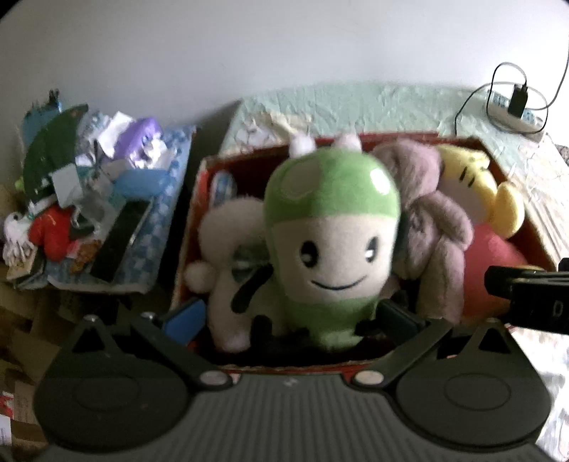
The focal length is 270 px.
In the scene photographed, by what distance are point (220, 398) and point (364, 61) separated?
2.103 feet

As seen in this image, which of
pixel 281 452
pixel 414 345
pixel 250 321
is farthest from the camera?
pixel 250 321

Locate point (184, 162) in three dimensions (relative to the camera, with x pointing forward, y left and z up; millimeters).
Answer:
(495, 223, 152)

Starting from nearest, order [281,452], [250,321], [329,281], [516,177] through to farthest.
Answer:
1. [281,452]
2. [329,281]
3. [250,321]
4. [516,177]

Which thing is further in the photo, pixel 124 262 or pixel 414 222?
pixel 124 262

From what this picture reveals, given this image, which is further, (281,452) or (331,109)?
(331,109)

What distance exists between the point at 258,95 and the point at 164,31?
0.29 metres

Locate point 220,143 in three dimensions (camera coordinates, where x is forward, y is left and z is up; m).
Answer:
(0.689, 0.202, 0.262)

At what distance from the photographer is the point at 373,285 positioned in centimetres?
13.9

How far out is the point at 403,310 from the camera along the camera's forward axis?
0.382ft

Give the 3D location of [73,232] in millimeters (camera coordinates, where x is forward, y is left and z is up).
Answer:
(404, 450, 8)

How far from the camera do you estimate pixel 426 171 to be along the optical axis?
0.551 ft

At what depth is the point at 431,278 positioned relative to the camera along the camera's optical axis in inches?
6.59

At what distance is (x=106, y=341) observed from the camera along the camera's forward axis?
6.4cm

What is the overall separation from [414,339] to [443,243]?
11.2 centimetres

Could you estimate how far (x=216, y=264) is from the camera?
18.6 centimetres

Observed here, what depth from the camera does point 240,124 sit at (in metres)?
0.50

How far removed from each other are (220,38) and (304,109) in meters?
0.26

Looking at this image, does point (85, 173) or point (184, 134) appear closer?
point (85, 173)

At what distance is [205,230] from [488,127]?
0.58 metres

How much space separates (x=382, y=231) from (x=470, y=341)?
0.08 meters

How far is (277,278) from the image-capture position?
0.15 metres

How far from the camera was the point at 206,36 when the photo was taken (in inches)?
17.23
